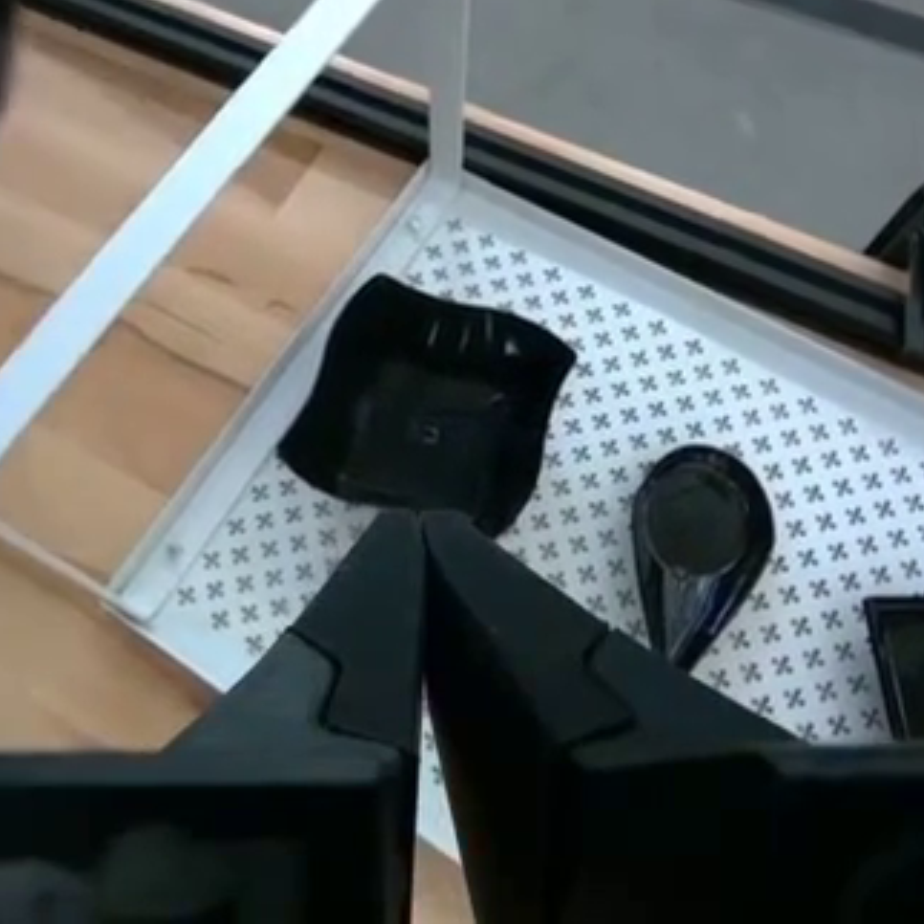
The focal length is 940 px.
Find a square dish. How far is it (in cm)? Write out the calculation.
Pixel: (423, 408)
Opposite edges: (319, 372), (543, 443)
Span in the image = sqrt((543 - 319)**2 + (443 - 372)**2) = 235 px
Real span ~ 8.8 cm
Depth = focal length * real span / span in the image = 940 * 8.8 / 235 = 35.2 cm
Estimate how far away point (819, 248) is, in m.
0.39
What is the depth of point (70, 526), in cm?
36.9
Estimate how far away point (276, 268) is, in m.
0.41
